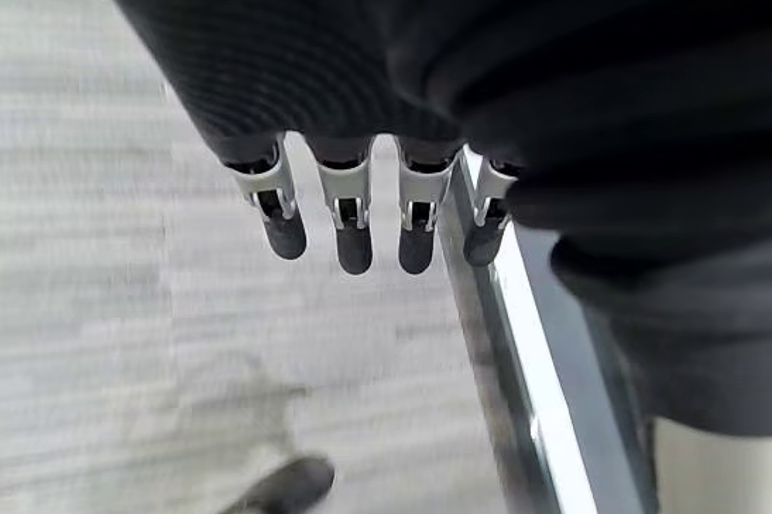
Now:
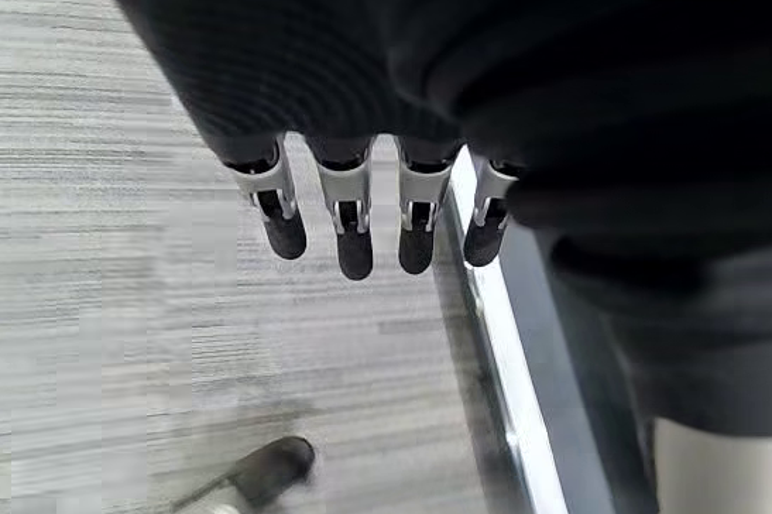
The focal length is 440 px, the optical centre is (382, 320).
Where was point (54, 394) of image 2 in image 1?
[56, 416]
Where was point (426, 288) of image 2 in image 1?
[445, 293]
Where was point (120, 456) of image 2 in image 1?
[130, 480]
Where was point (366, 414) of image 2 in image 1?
[385, 427]
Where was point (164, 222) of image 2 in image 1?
[167, 227]
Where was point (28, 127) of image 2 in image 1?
[14, 124]
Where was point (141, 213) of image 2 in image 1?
[142, 218]
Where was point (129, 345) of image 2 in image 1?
[134, 361]
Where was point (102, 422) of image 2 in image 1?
[109, 445]
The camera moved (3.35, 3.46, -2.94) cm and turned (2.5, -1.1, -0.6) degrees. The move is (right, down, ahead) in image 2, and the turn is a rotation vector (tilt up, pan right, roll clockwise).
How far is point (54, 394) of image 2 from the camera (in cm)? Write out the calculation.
In image 1: (56, 416)
Lens distortion: small
With the camera's turn undone = (56, 416) rotated by (-2.5, 1.1, 0.6) degrees = (65, 431)
Disparity in y = 431 - 394 = 37 px
Pixels from centre = 431 - 320 = 111 px
Depth = (focal length * move down - pixels from centre * move ahead) / disparity = (440 * 3.46 - 111 * (-2.94)) / 37 = (1522.4 - (-326.34)) / 37 = 1848.74 / 37 = 50.0 cm
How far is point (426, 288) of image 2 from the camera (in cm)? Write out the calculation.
In image 1: (445, 293)
Lens distortion: small
With the camera's turn undone = (445, 293) rotated by (-2.5, 1.1, 0.6) degrees = (454, 313)
Disparity in x = 454 - 426 = 28 px
Pixels from centre = 454 - 382 = 72 px
Depth = (focal length * move right - pixels from centre * move ahead) / disparity = (440 * 3.35 - 72 * (-2.94)) / 28 = (1474 - (-211.68)) / 28 = 1685.68 / 28 = 60.2 cm
